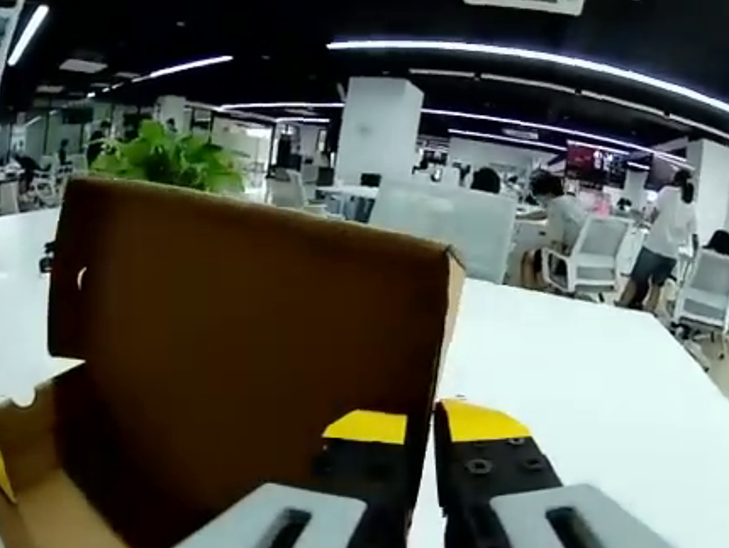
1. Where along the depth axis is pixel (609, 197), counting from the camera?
Depth: 8.7 feet.
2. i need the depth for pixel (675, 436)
Around 1.0 feet.
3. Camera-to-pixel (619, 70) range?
Pixel (619, 70) sits about 8.6 feet away.
